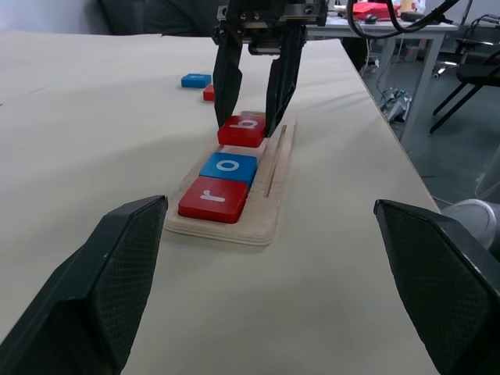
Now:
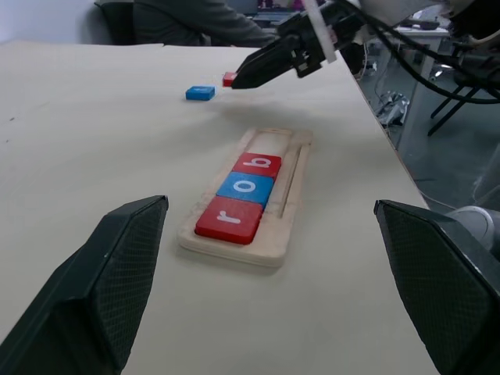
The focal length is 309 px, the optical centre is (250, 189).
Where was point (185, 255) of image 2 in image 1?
[169, 234]
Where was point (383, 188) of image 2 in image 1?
[378, 172]
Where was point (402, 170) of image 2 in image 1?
[399, 155]
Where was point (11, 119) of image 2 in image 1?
[1, 103]
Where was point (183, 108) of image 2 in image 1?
[178, 95]
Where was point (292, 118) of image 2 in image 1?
hidden
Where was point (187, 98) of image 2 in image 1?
[183, 86]
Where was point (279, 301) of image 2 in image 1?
[263, 281]
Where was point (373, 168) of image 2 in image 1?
[369, 152]
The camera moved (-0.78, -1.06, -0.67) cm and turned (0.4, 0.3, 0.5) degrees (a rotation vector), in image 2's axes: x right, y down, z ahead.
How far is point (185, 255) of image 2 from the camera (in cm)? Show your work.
Same point in image 1: (169, 234)
Lens distortion: small
Corrected for the turn = (169, 234) rotated by (-0.4, -0.3, -0.5) degrees = (168, 237)
Parallax in y = 237 - 255 = -18 px
Pixels from centre = 237 - 189 = 48 px
Depth = (focal length * move down - pixels from centre * move ahead) / parallax = (309 * (-1.06) - 48 * (-0.67)) / (-18) = (-327.54 - (-32.16)) / (-18) = -295.38 / (-18) = 16.4 cm
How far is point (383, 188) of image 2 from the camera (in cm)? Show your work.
Same point in image 1: (378, 172)
Lens distortion: small
Corrected for the turn = (378, 172) rotated by (-0.4, -0.3, -0.5) degrees = (376, 173)
Parallax in y = 173 - 188 = -15 px
Pixels from centre = 173 - 189 = -16 px
Depth = (focal length * move down - pixels from centre * move ahead) / parallax = (309 * (-1.06) - (-16) * (-0.67)) / (-15) = (-327.54 - 10.72) / (-15) = -338.26 / (-15) = 22.6 cm
